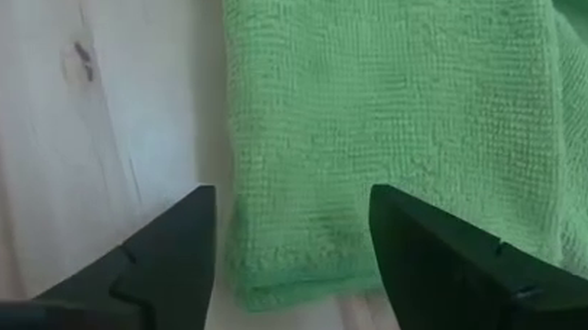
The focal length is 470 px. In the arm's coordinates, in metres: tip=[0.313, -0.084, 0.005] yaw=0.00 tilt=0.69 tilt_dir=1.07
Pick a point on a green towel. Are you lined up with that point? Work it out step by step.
Green towel: at (468, 19)
Going straight down, the gripper lands at: (285, 201)
Offset right in the image ≈ 0.056 m
Offset up in the image ≈ 0.053 m
Image right, in the arm's axes = (cos(yaw), sin(yaw)) = (cos(0.00), sin(0.00)) = (1.000, 0.000)
Image up, in the arm's axes = (-sin(yaw), cos(yaw)) = (0.000, 1.000)
Move = offset right × image right + offset up × image up = 0.056 × (1.000, 0.000) + 0.053 × (0.000, 1.000) = (0.056, 0.053) m
Goal = tip + move = (0.313, -0.084) + (0.056, 0.053) = (0.369, -0.031) m
Length of the move = √(0.056² + 0.053²) = 0.077 m
Lined up (within 0.02 m)? 0.077 ≥ 0.02, so no
